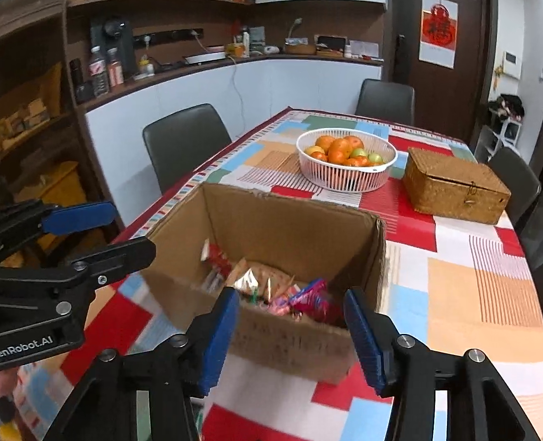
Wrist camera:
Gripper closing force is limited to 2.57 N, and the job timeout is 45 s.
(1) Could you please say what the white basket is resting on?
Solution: A table with a colourful patchwork-patterned cloth
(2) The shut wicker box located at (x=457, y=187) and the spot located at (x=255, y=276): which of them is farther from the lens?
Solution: the shut wicker box
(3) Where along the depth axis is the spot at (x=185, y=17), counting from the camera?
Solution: around 52.2 inches
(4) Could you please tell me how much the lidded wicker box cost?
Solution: I'm sorry, but the photo doesn't show what the wicker box cost.
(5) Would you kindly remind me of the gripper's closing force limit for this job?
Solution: The gripper's closing force is limited to 2.57 N.
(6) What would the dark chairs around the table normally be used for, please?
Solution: They are normally used for sitting on.
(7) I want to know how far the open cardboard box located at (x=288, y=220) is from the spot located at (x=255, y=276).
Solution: around 3.6 inches
